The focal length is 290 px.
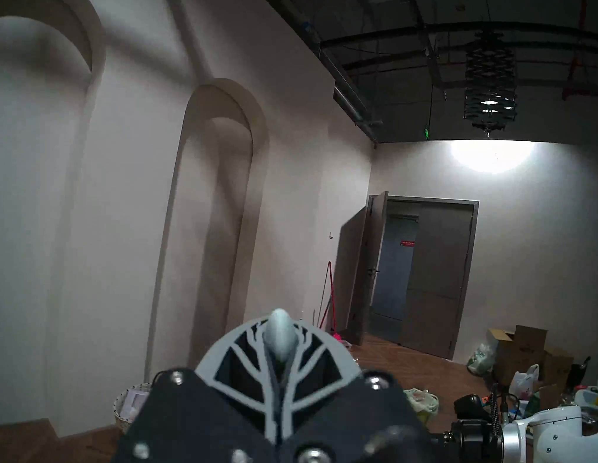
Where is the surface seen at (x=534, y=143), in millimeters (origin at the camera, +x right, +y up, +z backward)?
(3153, 1185, -3467)

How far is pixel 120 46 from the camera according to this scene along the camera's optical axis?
1.226 m

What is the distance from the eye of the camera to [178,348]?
1.895 m

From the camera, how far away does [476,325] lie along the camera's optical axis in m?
3.553

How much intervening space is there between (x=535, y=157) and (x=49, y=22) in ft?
16.274

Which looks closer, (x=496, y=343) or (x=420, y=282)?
(x=496, y=343)

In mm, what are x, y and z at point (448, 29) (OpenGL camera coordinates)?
(1060, 1426, -1824)

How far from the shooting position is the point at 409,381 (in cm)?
286.9

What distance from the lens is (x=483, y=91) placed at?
1674 mm

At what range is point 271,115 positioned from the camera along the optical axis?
221.8 cm

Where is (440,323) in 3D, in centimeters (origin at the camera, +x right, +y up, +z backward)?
(193.9, -124.1, -378.1)

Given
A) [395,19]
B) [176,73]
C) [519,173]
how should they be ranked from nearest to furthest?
[176,73] < [519,173] < [395,19]

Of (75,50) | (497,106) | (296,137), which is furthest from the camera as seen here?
(296,137)

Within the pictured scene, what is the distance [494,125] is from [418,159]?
8.893 feet

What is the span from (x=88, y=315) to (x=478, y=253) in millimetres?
4188

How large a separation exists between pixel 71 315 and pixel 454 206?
14.058 ft

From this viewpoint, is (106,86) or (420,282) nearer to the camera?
(106,86)

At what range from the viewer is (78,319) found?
1202 millimetres

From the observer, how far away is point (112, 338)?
1.349 metres

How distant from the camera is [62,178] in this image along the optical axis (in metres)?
1.234

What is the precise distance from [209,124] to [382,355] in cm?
330.6

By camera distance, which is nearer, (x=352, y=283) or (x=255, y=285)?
(x=255, y=285)

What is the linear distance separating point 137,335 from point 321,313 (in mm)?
2552
